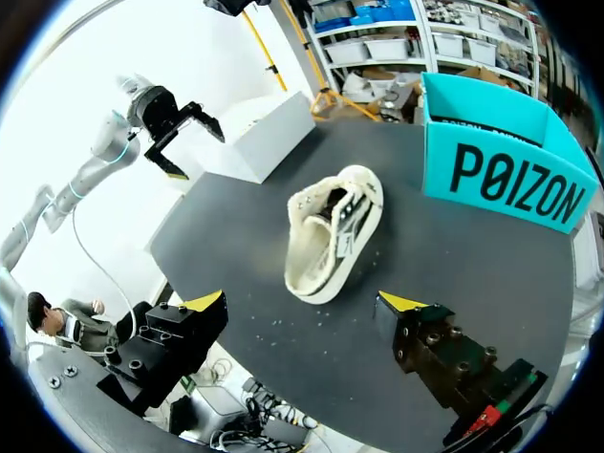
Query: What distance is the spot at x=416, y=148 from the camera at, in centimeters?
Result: Close to 39.5 centimeters.
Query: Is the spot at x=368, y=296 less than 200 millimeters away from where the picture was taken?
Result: no
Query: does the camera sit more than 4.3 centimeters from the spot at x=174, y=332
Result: yes
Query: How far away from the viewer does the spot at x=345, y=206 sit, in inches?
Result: I'd say 10.4 inches.
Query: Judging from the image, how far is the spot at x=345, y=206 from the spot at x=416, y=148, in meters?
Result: Just about 0.293 meters.
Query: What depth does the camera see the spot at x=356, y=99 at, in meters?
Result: About 2.088 meters.
